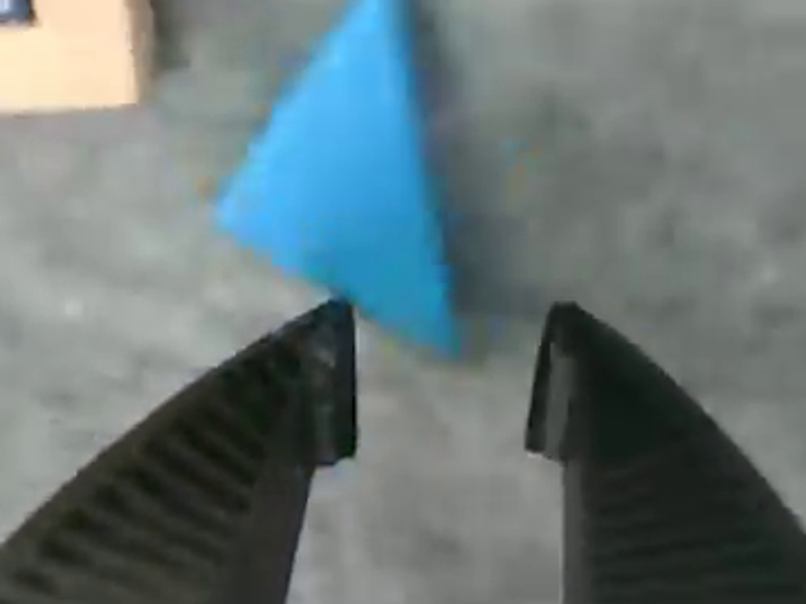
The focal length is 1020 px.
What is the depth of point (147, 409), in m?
0.134
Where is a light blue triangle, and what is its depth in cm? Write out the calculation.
Pixel: (351, 176)
Edge pixels: (228, 177), (429, 156)
Apparent size = √((429 − 228)² + (177 − 156)²) = 202 px
True size ≈ 2.3 cm
Distance from the camera = focal length × true size / apparent size = 1020 × 2.3 / 202 = 11.6 cm
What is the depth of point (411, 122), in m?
0.112
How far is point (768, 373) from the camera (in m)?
0.130
